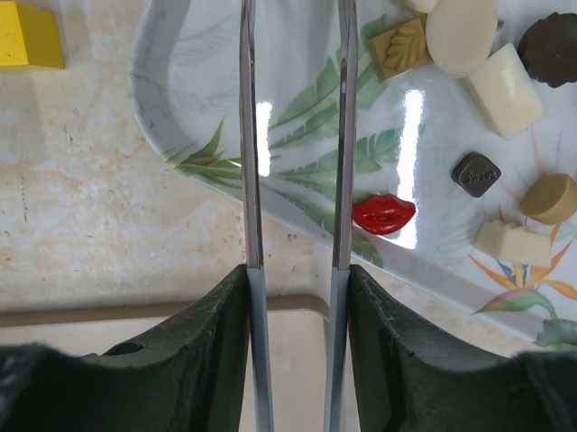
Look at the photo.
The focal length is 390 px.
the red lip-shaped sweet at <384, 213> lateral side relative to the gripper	right
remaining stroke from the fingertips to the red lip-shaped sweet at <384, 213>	4.5 cm
